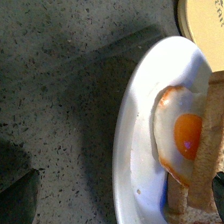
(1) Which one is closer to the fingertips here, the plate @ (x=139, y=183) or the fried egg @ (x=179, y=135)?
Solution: plate
